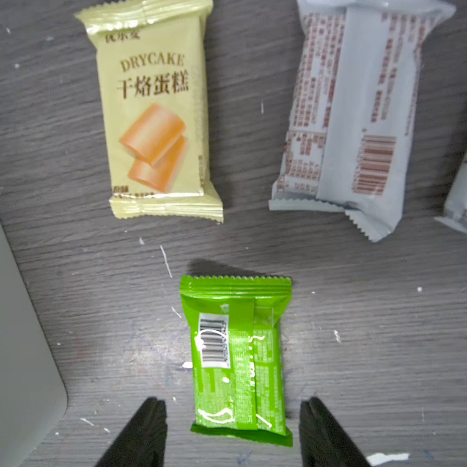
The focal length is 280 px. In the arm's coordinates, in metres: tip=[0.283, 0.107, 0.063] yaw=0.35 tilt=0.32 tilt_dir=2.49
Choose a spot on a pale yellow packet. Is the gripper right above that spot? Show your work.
Pale yellow packet: at (146, 32)
Spot straight below the gripper: (258, 345)
Gap right in the picture ≈ -0.046 m
Gap up in the picture ≈ 0.124 m
Picture right, in the arm's axes = (cos(yaw), sin(yaw)) = (cos(0.35), sin(0.35)) = (0.939, 0.343)
Picture up, in the arm's axes = (-sin(yaw), cos(yaw)) = (-0.343, 0.939)
Move = gap right * picture right + gap up * picture up = -0.046 * (0.939, 0.343) + 0.124 * (-0.343, 0.939) = (-0.086, 0.101) m
New position = tip + move = (0.283, 0.107) + (-0.086, 0.101) = (0.197, 0.208) m
Length of the move = sqrt((-0.086)^2 + 0.101^2) = 0.133 m
Lined up (within 0.02 m)? 0.133 >= 0.02, so no
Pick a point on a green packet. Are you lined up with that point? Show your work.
Green packet: at (234, 307)
Spot straight below the gripper: (258, 345)
Gap right in the picture ≈ -0.013 m
Gap up in the picture ≈ 0.015 m
Picture right, in the arm's axes = (cos(yaw), sin(yaw)) = (cos(0.35), sin(0.35)) = (0.939, 0.343)
Picture up, in the arm's axes = (-sin(yaw), cos(yaw)) = (-0.343, 0.939)
Move = gap right * picture right + gap up * picture up = -0.013 * (0.939, 0.343) + 0.015 * (-0.343, 0.939) = (-0.017, 0.010) m
New position = tip + move = (0.283, 0.107) + (-0.017, 0.010) = (0.266, 0.117) m
Length of the move = sqrt((-0.017)^2 + 0.010^2) = 0.01972 m
Lined up (within 0.02 m)? 0.01972 < 0.02, so yes
